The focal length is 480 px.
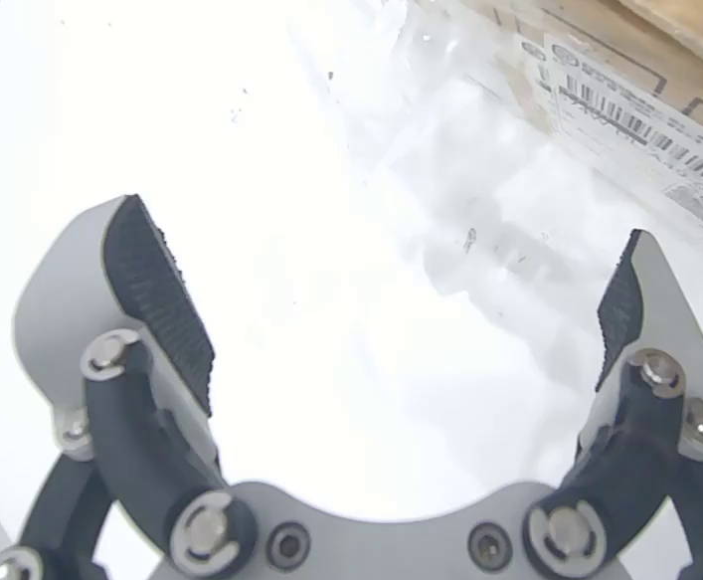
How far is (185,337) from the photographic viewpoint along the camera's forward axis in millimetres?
110

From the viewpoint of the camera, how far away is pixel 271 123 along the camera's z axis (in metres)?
0.284

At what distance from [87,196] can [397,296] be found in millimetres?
252

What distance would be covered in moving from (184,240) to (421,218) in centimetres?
16.4

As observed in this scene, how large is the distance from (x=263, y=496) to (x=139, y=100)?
33.5 cm

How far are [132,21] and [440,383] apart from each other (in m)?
0.324

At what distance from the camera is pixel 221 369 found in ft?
1.046

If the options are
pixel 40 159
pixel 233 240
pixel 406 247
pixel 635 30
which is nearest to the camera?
pixel 635 30

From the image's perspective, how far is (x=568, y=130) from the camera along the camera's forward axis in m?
0.174

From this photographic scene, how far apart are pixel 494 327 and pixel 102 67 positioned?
332mm

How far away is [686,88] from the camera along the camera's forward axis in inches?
2.70

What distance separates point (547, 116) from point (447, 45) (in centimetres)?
8.4

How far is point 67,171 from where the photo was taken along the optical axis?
1.201ft

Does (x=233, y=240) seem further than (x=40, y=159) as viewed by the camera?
No

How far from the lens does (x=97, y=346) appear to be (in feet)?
0.293

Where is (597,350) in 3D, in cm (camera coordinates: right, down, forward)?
(11.5, 2.9, 21.9)

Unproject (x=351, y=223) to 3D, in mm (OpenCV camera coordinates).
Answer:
(0, -38, 268)

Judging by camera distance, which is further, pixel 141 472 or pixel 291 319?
pixel 291 319

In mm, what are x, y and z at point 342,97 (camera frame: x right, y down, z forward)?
(-6, -110, 262)

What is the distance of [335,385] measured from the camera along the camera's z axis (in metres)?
0.283

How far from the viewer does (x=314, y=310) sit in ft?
0.933

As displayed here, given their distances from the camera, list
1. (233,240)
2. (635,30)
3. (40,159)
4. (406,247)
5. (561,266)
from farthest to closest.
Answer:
(40,159) → (233,240) → (406,247) → (561,266) → (635,30)

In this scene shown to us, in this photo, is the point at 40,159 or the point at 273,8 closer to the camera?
the point at 273,8
